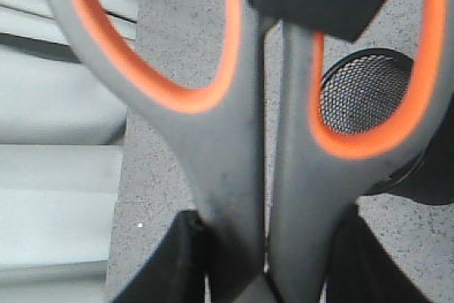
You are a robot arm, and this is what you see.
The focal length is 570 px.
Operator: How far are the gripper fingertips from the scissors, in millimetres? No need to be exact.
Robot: 6
